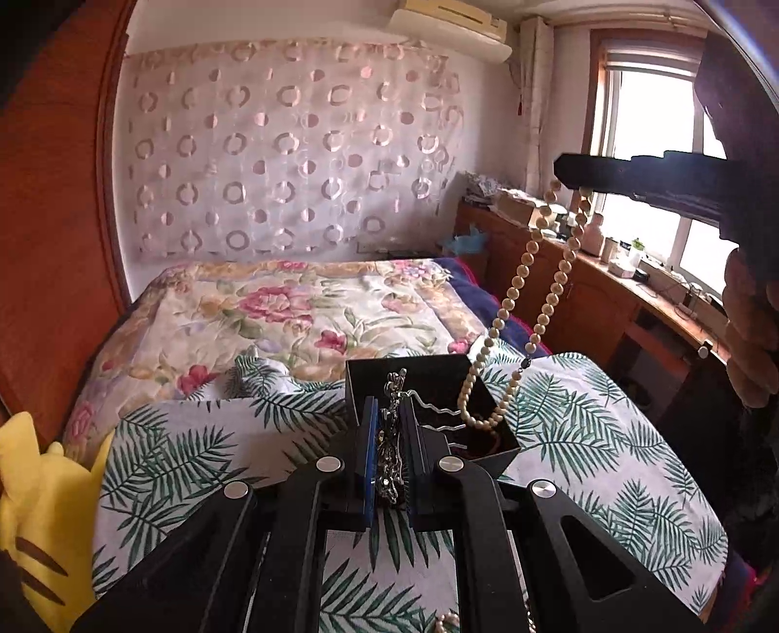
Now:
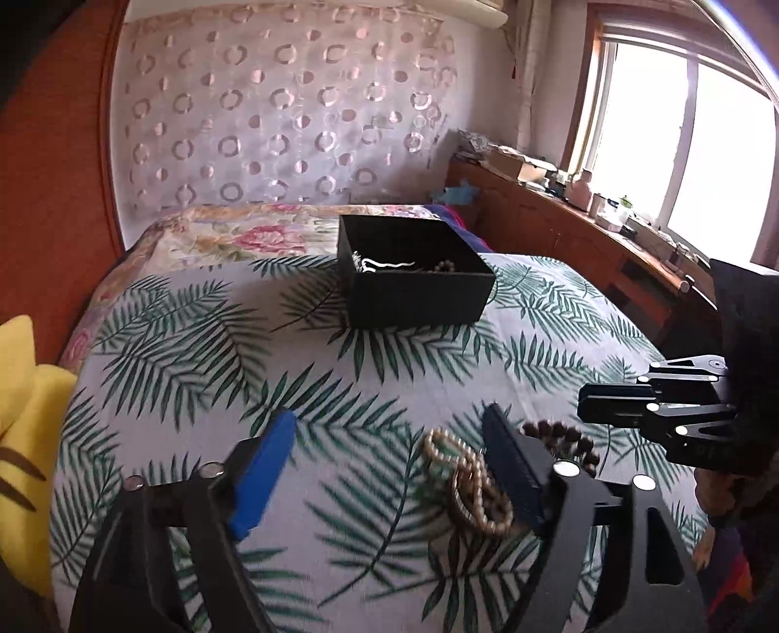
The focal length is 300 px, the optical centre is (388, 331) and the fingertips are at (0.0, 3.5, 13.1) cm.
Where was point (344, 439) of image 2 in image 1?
[364, 627]
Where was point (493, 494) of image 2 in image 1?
out of view
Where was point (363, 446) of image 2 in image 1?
[381, 632]
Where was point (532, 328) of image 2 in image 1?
[551, 472]
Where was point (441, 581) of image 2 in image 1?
out of view
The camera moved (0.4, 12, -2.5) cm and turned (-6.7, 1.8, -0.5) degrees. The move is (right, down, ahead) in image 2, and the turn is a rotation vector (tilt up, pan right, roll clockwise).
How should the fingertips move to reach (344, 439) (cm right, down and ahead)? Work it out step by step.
Same point in image 1: (364, 627)
Lens distortion: too large to triangulate
Estimated depth ~ 17.7 cm
Right of the camera ~ -2.7 cm
Down from the camera ~ 6.8 cm
Offset = (right, down, depth) - fingertips = (-2.7, 6.8, 17.7) - (0.0, 3.5, 13.1) = (-2.7, 3.3, 4.6) cm
If I closed now, would that point be between the fingertips? no
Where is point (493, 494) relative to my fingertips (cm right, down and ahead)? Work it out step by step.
Same point in image 1: out of view, so can't triangulate
Estimated depth ~ 15.1 cm
Right of the camera ~ 6.2 cm
Down from the camera ~ 9.7 cm
Offset = (right, down, depth) - fingertips = (6.2, 9.7, 15.1) - (0.0, 3.5, 13.1) = (6.2, 6.2, 2.0) cm
If I closed now, would that point be between the fingertips? no
